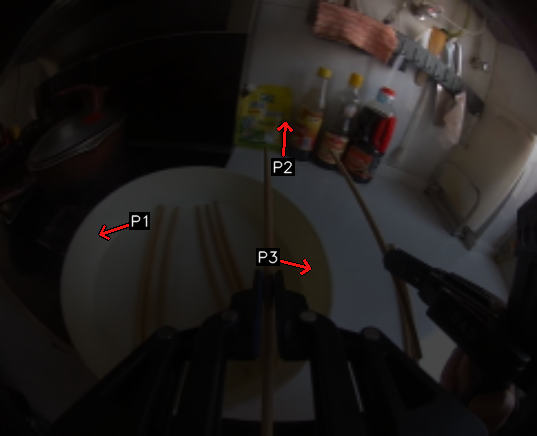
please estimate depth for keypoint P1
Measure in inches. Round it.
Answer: roughly 8 inches
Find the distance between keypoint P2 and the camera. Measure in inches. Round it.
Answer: roughly 19 inches
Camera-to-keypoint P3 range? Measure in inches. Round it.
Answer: roughly 9 inches
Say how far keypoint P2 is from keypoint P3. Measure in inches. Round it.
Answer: roughly 15 inches
